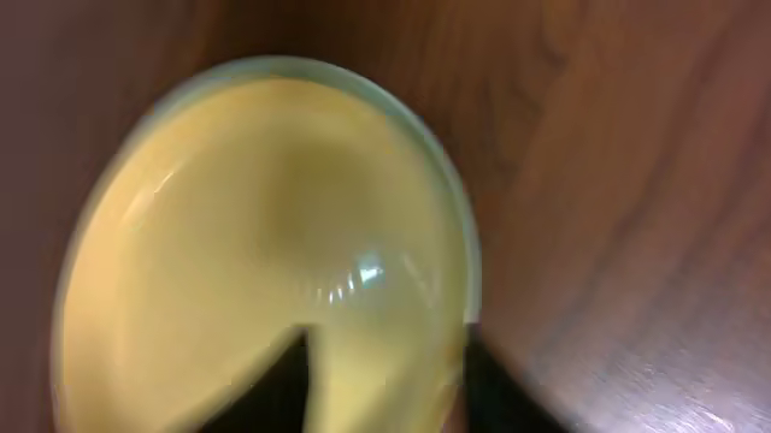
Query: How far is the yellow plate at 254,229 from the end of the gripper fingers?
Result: 4.6 inches.
